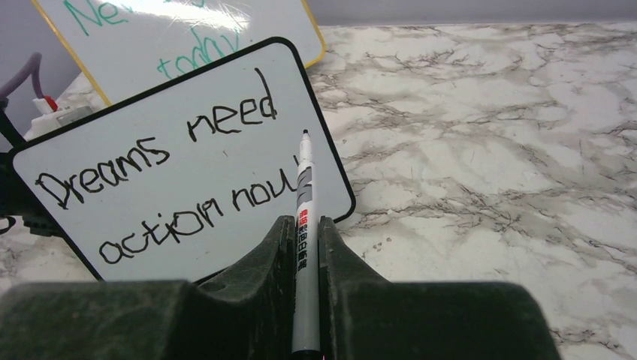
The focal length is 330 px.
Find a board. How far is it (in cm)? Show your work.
Position in the image: (160, 179)
Edge pixels: (64, 231), (323, 121)
Span in pixels = √((323 - 64)² + (231 - 121)²) = 281 px
True span ≈ 29.2 cm
Depth = focal length × true span / span in pixels = 330 × 29.2 / 281 = 34.3 cm
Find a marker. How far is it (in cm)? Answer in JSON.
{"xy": [306, 333], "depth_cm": 9.6}
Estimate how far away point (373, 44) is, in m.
0.592
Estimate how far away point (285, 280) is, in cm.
10.0
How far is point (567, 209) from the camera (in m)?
0.368
